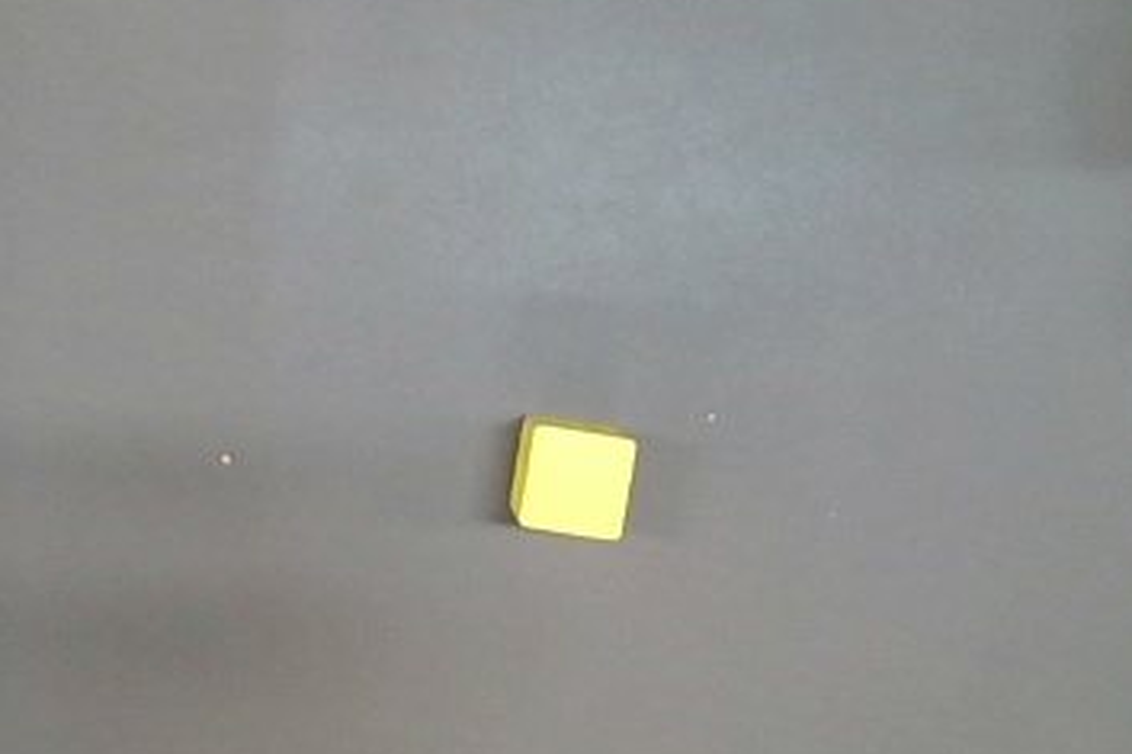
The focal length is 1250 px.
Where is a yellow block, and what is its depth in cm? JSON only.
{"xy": [572, 486], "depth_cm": 59.4}
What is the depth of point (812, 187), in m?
0.619
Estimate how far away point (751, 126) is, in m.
0.615
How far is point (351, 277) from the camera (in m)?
0.625
